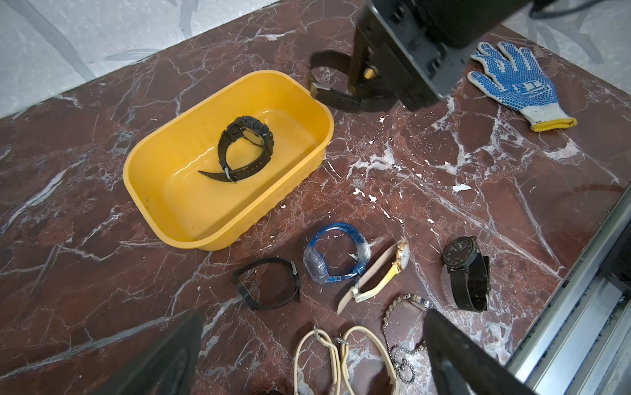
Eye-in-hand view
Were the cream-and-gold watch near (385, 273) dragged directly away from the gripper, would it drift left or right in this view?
right
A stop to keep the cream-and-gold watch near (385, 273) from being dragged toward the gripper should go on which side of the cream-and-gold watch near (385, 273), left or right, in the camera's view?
left
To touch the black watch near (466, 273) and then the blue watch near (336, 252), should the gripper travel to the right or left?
left
